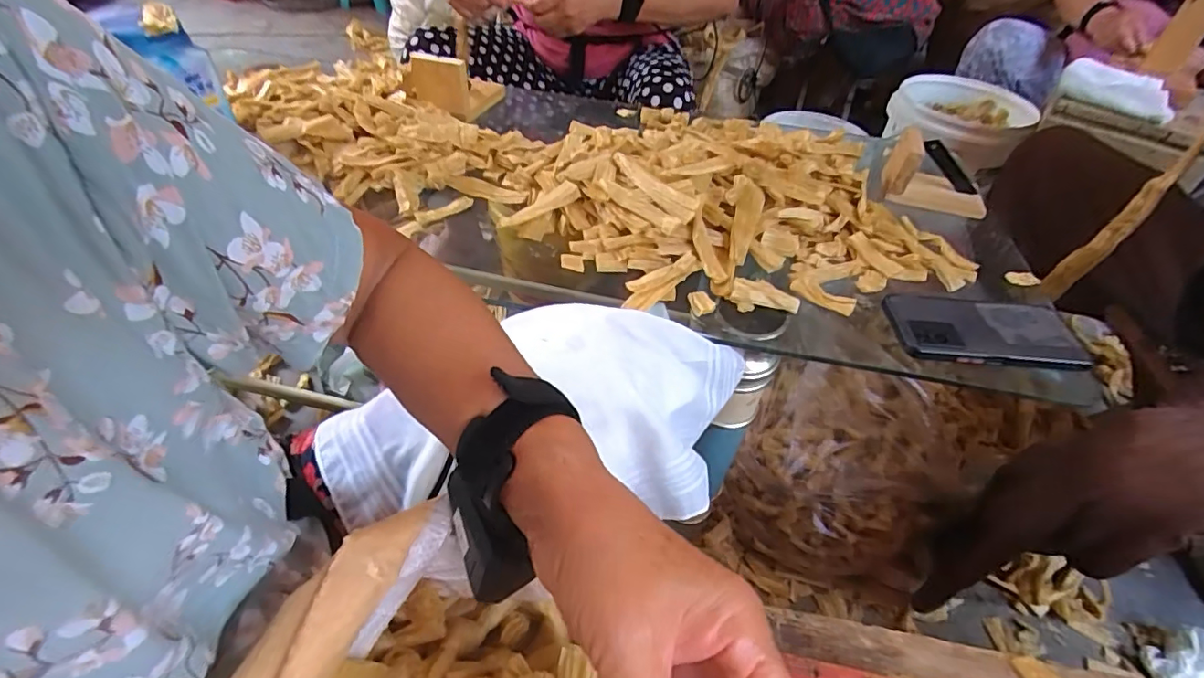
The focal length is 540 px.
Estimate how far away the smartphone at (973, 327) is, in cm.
49.3
